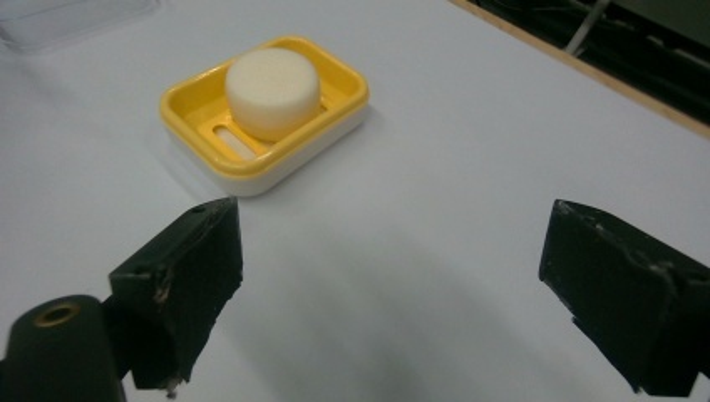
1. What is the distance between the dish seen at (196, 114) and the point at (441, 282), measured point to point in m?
0.202 m
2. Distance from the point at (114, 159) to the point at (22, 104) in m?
0.091 m
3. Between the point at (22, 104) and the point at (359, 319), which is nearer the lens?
the point at (359, 319)
